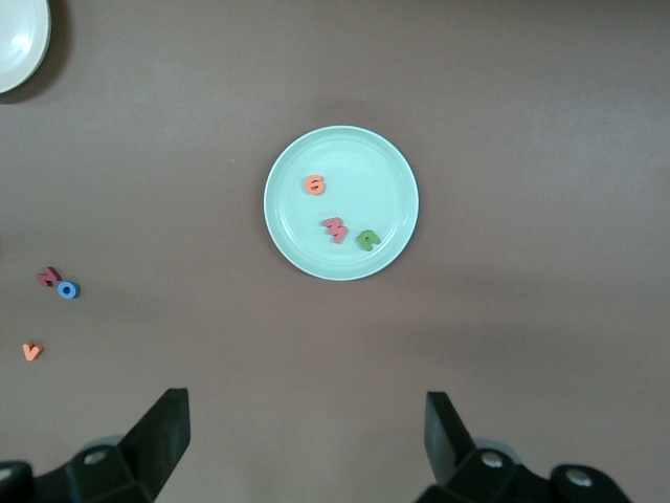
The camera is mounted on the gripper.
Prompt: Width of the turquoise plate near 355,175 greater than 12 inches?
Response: Nope.

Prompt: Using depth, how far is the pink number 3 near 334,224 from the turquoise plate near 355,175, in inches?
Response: 2.8

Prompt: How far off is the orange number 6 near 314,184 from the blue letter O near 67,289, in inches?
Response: 15.0

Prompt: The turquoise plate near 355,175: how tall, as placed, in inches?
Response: 0.8

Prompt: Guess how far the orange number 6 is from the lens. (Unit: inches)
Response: 20.8

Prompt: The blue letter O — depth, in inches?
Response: 22.4

